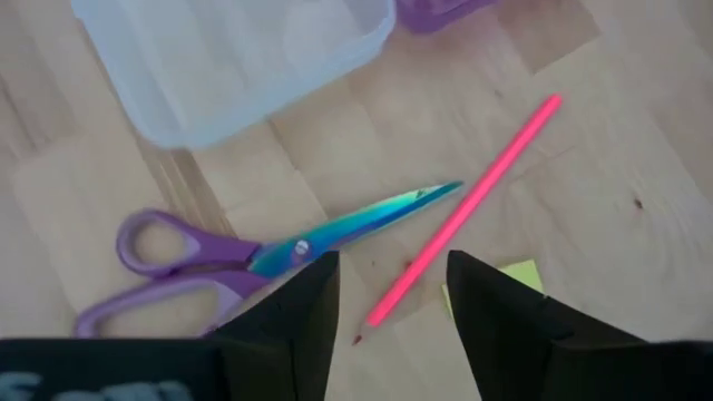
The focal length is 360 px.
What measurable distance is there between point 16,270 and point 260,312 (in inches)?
8.14

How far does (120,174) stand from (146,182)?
15 millimetres

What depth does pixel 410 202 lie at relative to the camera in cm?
19.3

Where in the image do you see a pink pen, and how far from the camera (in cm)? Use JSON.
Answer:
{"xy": [462, 212], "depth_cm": 19.7}

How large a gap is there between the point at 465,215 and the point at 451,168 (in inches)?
1.05

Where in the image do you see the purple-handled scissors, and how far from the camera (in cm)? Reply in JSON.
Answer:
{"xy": [251, 262], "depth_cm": 19.3}

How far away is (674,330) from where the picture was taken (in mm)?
196

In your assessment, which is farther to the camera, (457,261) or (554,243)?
(554,243)

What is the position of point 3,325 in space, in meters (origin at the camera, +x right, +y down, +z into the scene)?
(-0.187, 0.065, 0.190)

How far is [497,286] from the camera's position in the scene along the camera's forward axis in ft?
0.260

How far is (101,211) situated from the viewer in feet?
0.638

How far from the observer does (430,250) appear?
0.195 metres

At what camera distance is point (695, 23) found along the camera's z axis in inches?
8.21

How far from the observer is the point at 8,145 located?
0.641 ft

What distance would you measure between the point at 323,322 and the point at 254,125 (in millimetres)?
146

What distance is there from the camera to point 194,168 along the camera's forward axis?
0.197 m

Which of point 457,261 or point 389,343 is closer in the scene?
point 457,261

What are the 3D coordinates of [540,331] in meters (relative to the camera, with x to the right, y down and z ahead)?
(0.031, 0.022, 0.061)
